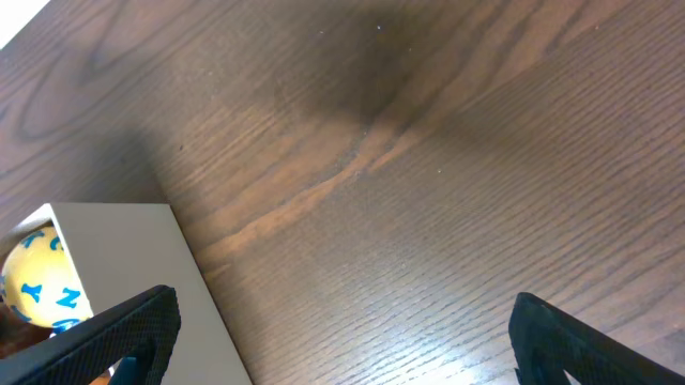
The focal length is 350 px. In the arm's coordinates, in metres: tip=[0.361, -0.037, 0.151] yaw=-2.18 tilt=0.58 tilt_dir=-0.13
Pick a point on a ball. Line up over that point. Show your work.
Ball: at (41, 290)
Going straight down, the gripper lands at: (404, 257)
Offset right in the picture ≈ -0.224 m
Offset up in the picture ≈ -0.022 m
Picture right, in the arm's axes = (cos(yaw), sin(yaw)) = (cos(-2.18), sin(-2.18)) = (-0.572, -0.820)
Picture up, in the arm's axes = (-sin(yaw), cos(yaw)) = (0.820, -0.572)
Move = offset right × picture right + offset up × picture up = -0.224 × (-0.572, -0.820) + (-0.022) × (0.820, -0.572) = (0.110, 0.196) m
Target = tip + move = (0.361, -0.037) + (0.110, 0.196) = (0.471, 0.159) m
Distance to move = √(0.110² + 0.196²) = 0.225 m
Lined up before the move (within 0.02 m)? 0.225 ≥ 0.02, so no
